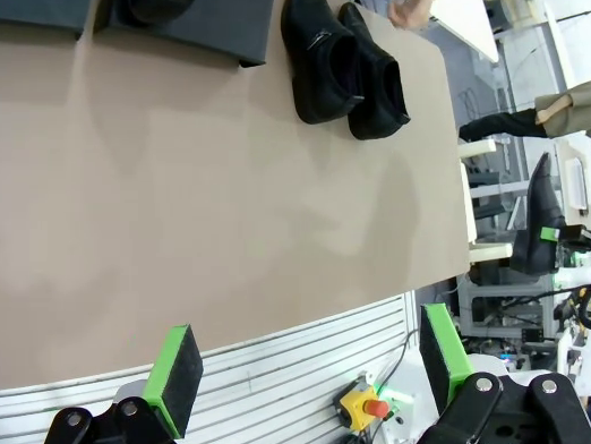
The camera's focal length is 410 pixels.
Relative to the camera, pixel [268, 417] sits at a depth of 70.7 centimetres.
Of pixel [265, 198] and pixel [390, 25], the one nearer the lens is pixel [265, 198].
The range from the camera to pixel [174, 315] is 46.8 centimetres.
The distance between the lens and pixel [39, 417] is 45.0 centimetres.
The z-distance from the camera to pixel [126, 343] is 42.4 centimetres.
